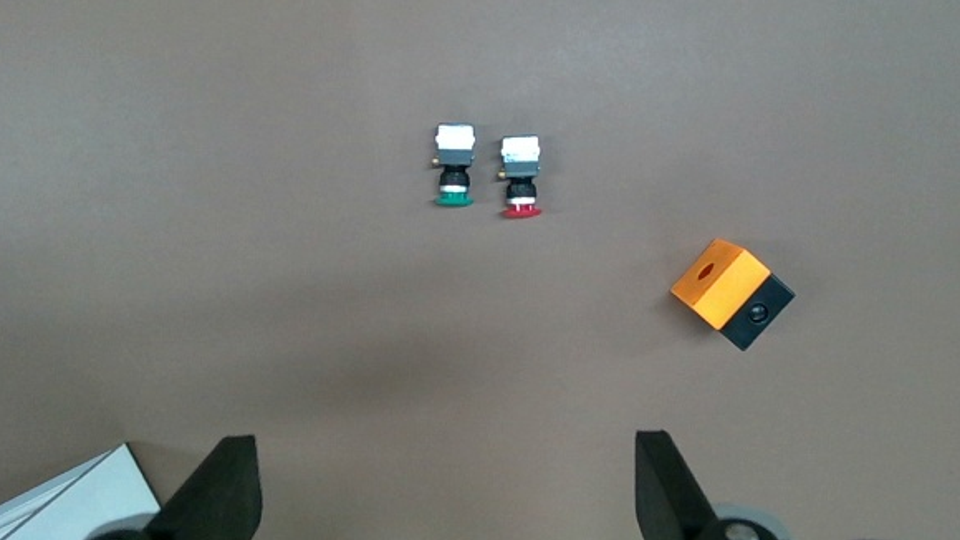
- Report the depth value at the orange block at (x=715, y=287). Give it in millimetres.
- 577 mm
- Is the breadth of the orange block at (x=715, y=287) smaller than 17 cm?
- yes
